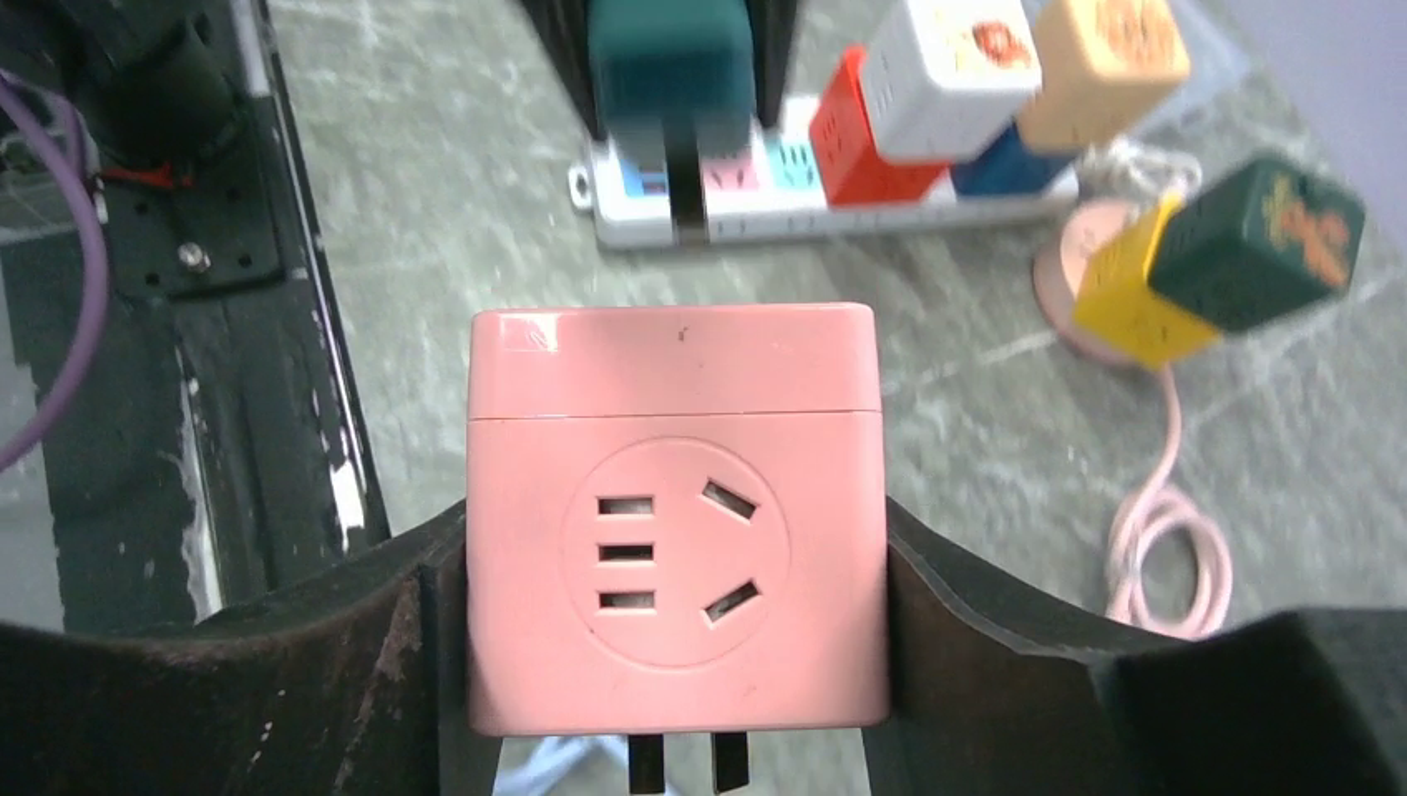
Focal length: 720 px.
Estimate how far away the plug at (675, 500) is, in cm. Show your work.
Real span ≈ 5.7 cm
Edges: (672, 309), (679, 731)
Span in the image = √((679 - 672)² + (731 - 309)²) = 422 px
Depth = focal length · real span / span in the image = 720 · 5.7 / 422 = 9.7 cm
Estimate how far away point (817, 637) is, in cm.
9.6
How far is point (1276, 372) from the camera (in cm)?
46.8
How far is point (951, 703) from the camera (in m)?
0.076
